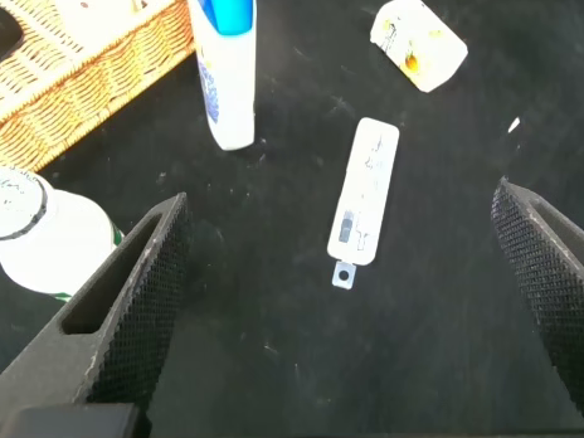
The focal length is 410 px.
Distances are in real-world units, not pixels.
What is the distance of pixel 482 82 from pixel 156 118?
1.008 ft

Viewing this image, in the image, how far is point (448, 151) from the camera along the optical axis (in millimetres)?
353

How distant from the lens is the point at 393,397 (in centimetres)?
27.4

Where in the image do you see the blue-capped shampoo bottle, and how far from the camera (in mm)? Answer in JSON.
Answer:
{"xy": [227, 66], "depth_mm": 239}

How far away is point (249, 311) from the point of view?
28.9cm

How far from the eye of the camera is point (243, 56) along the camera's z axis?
0.234m

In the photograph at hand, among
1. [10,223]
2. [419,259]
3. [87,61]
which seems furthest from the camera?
[419,259]

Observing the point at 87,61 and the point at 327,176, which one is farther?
the point at 327,176

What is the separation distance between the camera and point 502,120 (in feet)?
1.224

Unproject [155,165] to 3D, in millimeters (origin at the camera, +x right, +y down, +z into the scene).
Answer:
(-107, -42, 325)

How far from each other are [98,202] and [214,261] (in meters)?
0.099

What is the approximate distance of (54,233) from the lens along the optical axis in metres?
0.173

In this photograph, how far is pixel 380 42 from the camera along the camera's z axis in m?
0.383

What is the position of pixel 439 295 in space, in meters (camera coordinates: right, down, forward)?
(0.112, 0.058, 0.304)

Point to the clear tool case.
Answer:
(364,191)

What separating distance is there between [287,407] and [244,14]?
0.778 feet

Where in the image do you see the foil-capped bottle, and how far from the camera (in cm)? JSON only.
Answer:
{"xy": [28, 229], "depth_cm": 16.0}

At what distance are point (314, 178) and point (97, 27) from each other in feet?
0.677

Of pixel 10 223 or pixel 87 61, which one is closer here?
pixel 10 223

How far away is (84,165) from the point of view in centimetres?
32.0
